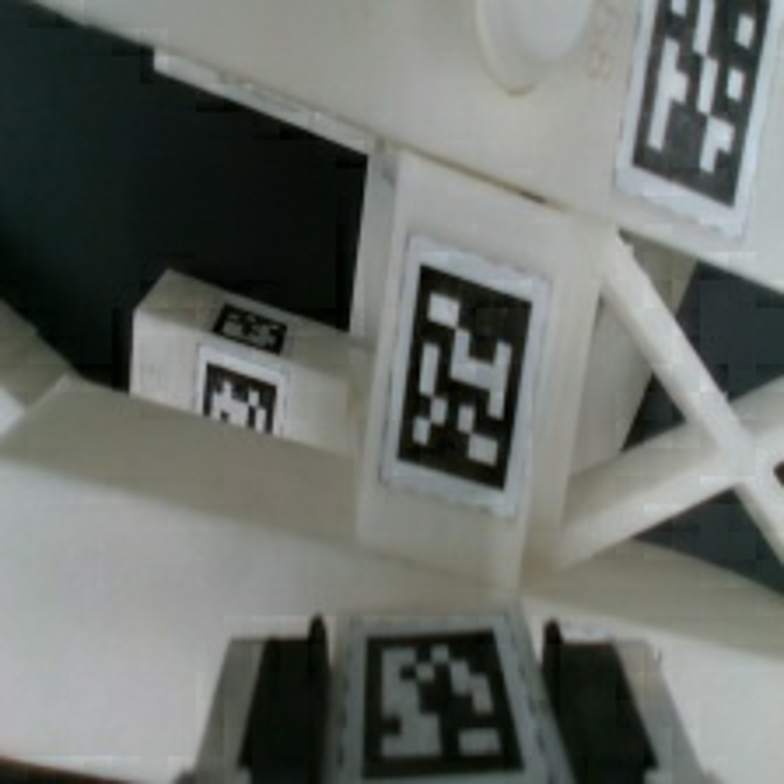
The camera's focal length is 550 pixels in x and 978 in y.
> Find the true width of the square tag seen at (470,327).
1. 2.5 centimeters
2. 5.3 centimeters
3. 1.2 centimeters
1
